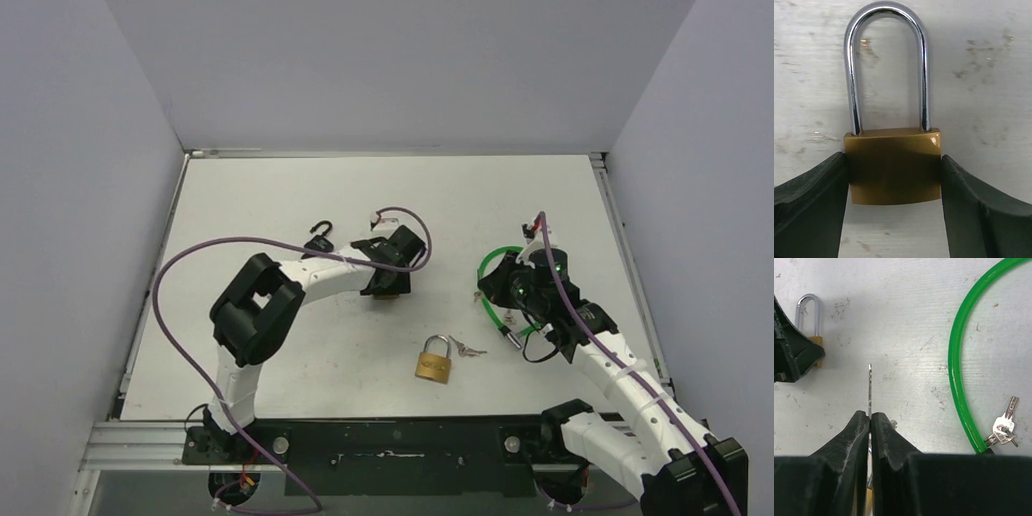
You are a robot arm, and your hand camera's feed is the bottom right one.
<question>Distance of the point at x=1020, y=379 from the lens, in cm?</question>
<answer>25.1 cm</answer>
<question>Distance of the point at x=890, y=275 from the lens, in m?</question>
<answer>0.305 m</answer>
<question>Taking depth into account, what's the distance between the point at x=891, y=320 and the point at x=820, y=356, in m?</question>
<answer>0.110 m</answer>
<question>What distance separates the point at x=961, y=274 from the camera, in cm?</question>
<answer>27.5 cm</answer>
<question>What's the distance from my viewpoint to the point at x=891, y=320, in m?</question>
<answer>0.302 m</answer>
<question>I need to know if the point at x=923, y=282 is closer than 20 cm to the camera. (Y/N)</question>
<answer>N</answer>
